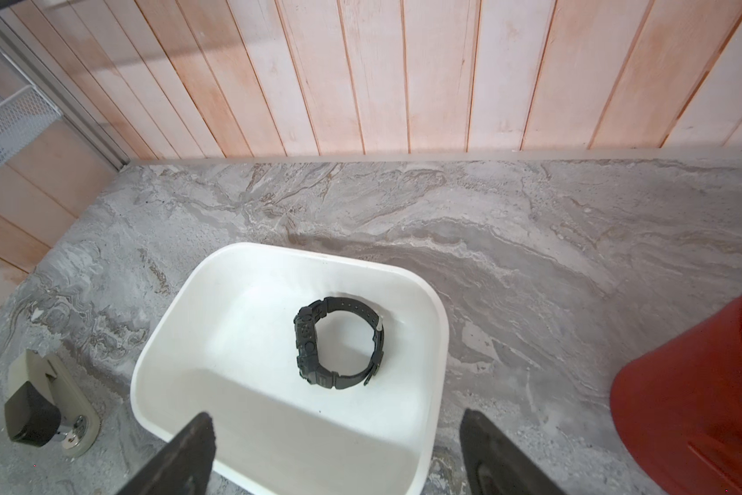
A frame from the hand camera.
Operator: Gripper stays still; the black watch seen at (x=315, y=373) moves. Left or right in the image to align?
Robot: right
Operator: Should the gripper move right or left so that it ends up farther from the white storage box seen at (x=330, y=452)?
Robot: right
Operator: To get the white storage box seen at (x=330, y=452) to the black watch seen at (x=315, y=373), which way does it have to go in the frame: down or up?
Robot: up
Operator: Does moving the gripper forward 30 cm result in the fingertips passing the black watch seen at (x=315, y=373)? (Y/N)
Robot: Y.
